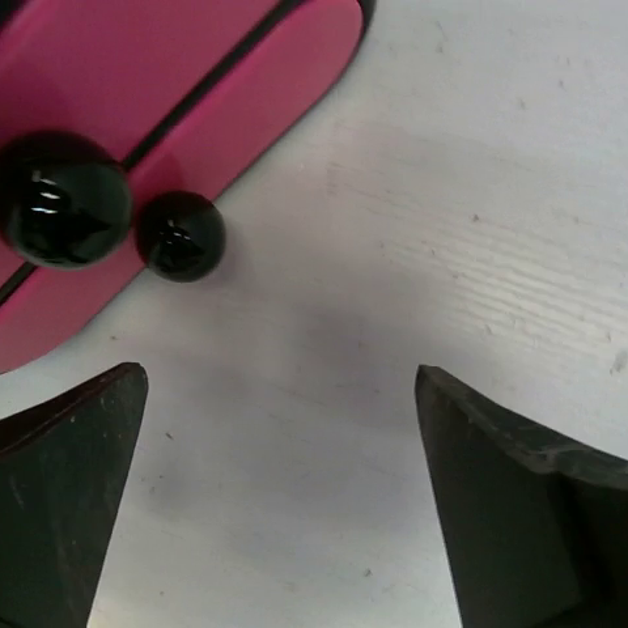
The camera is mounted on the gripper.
Prompt: How far away along the pointing direction is the black round knob at (58, 190) from the gripper fingertips, in centimetres?
Response: 1.3 centimetres

Prompt: Quick one: lateral offset from the jaws to the black round knob at (58, 190)?
A) right by 4.8 centimetres
B) left by 4.8 centimetres
Response: B

